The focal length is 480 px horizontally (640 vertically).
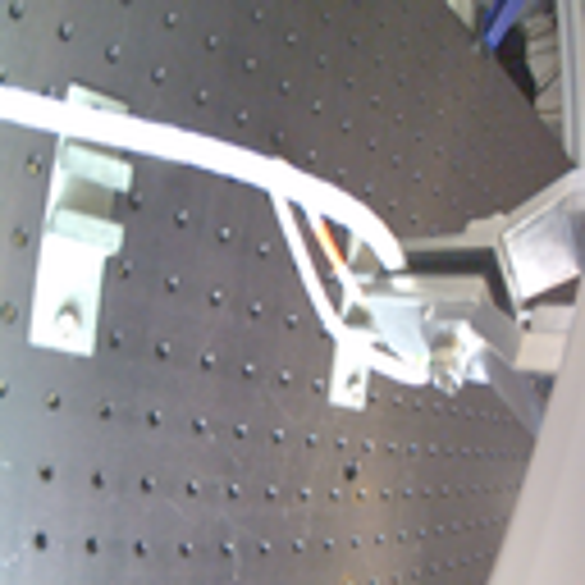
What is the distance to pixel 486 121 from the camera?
16.17 inches

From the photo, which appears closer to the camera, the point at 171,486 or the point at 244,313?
the point at 171,486

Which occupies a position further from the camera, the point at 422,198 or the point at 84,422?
the point at 422,198

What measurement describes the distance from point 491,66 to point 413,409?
267 millimetres

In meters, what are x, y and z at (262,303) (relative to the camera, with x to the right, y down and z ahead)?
(-0.014, 0.005, 0.261)

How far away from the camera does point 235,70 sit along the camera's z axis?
0.252 meters

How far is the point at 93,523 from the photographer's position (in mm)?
201

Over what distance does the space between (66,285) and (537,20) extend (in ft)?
4.752

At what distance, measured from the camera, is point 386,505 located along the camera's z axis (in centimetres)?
31.8

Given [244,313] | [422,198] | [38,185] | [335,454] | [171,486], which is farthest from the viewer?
[422,198]

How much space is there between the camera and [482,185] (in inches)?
15.75

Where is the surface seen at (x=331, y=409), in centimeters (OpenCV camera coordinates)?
(2.6, 5.4, 28.9)

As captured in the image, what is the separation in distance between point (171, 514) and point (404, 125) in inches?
9.89

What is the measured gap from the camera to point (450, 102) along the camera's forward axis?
37.3 centimetres

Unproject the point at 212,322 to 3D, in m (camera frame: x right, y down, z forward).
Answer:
(-0.039, 0.012, 0.243)

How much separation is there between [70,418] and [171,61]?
0.140 m

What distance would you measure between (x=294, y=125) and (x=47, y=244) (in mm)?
150

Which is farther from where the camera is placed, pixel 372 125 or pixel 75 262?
pixel 372 125

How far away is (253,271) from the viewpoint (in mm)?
258

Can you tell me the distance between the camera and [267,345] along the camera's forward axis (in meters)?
0.263

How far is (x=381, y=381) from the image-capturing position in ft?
1.034

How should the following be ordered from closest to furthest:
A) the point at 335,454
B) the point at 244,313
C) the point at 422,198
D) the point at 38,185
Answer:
the point at 38,185 < the point at 244,313 < the point at 335,454 < the point at 422,198

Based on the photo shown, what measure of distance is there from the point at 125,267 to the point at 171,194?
36mm
